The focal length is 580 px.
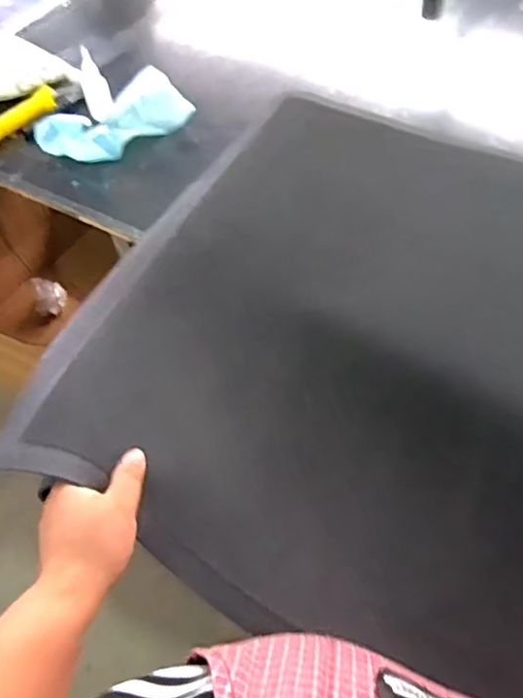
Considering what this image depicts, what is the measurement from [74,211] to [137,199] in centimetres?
15.3

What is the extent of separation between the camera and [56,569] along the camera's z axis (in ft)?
1.437

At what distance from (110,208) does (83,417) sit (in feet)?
1.782

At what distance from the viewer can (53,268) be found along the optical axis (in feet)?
6.594

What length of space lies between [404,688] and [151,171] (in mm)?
906

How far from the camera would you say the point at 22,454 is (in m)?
0.479

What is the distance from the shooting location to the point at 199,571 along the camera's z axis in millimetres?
534

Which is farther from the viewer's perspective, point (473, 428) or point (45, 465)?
point (473, 428)

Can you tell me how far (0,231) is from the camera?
1.848 metres

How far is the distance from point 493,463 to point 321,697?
1.559ft

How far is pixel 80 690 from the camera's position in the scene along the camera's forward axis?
1.202 metres

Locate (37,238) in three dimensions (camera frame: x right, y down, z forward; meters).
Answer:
(-0.726, -0.363, 1.911)

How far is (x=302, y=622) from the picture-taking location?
1.819ft

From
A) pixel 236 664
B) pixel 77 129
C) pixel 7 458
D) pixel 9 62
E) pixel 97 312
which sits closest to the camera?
pixel 236 664

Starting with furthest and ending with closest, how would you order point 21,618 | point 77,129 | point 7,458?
point 77,129, point 7,458, point 21,618

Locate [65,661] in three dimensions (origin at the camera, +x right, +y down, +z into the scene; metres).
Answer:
(-0.130, 0.206, 0.408)

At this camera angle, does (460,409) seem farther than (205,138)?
No

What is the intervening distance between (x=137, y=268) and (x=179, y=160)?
408 millimetres

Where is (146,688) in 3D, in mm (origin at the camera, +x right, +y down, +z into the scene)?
(-57, 168, 304)

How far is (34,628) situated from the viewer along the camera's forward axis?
1.324ft

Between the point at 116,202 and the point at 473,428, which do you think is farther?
the point at 116,202

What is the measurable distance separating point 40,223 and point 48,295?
0.804ft

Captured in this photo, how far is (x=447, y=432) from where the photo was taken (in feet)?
2.290
